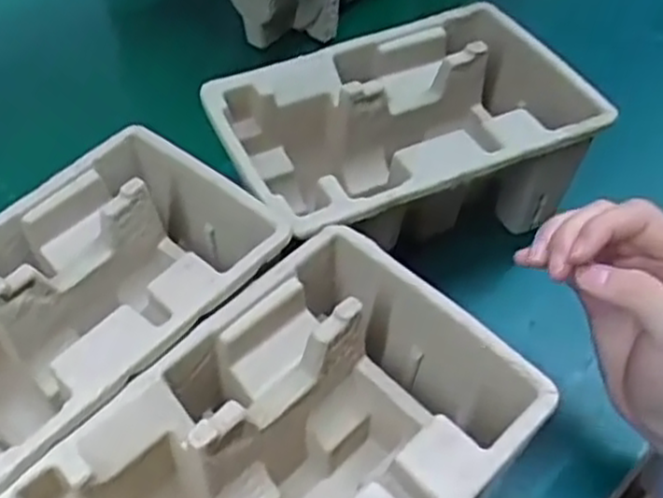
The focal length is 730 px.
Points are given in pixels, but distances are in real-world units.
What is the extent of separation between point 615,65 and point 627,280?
0.554m

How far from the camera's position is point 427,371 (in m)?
0.410

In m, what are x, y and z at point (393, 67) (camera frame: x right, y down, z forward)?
(0.044, -0.130, 0.526)

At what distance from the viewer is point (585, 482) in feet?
1.499

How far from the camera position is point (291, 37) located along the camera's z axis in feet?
2.285

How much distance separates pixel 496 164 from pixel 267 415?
7.85 inches

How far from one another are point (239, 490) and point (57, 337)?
13.7 centimetres

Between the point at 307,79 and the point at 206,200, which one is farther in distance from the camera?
the point at 307,79

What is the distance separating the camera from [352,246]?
40.1 centimetres

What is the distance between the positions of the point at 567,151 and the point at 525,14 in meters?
0.439

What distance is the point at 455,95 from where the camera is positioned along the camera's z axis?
0.525 meters

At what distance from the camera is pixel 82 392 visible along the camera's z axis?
1.080 ft

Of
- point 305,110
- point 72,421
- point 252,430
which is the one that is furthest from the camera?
point 305,110

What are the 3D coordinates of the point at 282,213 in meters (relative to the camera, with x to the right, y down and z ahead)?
(-0.027, -0.019, 0.397)

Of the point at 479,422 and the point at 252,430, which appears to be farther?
the point at 479,422

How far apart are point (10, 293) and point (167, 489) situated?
13.0 cm

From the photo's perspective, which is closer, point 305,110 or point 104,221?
point 104,221

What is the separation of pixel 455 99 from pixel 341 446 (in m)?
0.254

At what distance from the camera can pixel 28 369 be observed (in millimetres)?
416

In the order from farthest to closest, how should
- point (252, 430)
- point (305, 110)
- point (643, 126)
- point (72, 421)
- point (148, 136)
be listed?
1. point (643, 126)
2. point (305, 110)
3. point (148, 136)
4. point (252, 430)
5. point (72, 421)

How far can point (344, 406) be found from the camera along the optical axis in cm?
41.5

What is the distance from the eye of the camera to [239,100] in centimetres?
48.3

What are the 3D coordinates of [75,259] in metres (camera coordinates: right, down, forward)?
(-0.154, 0.006, 0.428)
